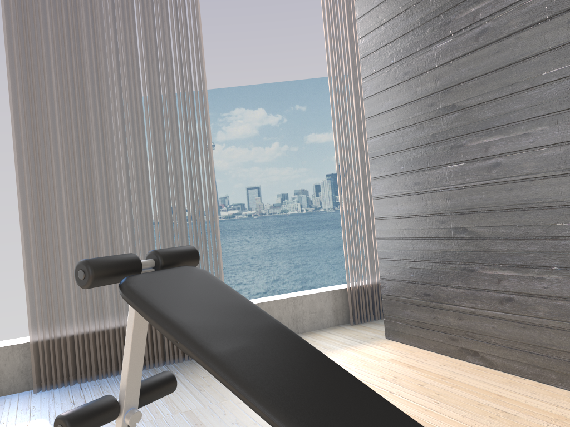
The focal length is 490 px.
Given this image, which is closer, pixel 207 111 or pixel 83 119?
pixel 83 119

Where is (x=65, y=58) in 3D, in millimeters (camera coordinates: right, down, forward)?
(-1234, -874, 2782)

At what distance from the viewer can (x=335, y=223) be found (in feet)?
106

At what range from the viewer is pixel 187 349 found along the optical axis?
1.20m

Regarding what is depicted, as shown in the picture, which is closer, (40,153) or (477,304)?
(477,304)

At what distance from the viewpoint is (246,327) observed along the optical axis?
53.6 inches

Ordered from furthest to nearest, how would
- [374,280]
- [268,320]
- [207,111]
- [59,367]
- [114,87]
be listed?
[374,280] → [207,111] → [114,87] → [59,367] → [268,320]

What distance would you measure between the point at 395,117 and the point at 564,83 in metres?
1.02

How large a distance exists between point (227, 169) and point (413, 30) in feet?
99.6

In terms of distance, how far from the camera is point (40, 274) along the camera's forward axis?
2676 mm

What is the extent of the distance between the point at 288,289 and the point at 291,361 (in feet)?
103

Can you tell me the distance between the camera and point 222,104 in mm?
32701

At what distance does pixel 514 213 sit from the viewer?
2.20 meters

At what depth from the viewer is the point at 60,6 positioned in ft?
9.20

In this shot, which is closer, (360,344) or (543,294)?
(543,294)

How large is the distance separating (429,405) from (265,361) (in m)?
1.08

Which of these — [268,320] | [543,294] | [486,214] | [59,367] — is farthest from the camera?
[59,367]

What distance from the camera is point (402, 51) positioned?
277 centimetres

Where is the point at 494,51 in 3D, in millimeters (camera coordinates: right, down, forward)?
(943, -729, 2226)

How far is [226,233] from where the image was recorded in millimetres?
32619

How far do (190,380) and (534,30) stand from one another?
7.62ft

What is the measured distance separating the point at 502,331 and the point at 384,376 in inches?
23.2

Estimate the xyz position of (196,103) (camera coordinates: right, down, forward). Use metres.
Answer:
(-0.55, -0.70, 3.11)
